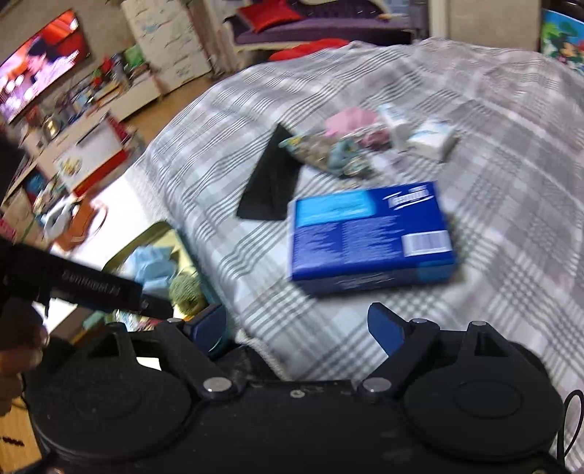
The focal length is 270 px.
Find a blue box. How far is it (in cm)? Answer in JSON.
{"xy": [368, 239], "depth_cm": 23.9}
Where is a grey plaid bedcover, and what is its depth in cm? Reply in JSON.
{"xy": [510, 183], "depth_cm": 29.3}
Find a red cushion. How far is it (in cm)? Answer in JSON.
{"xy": [313, 46], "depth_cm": 109.9}
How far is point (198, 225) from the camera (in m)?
0.421
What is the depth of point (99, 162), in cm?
70.3
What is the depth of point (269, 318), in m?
0.293
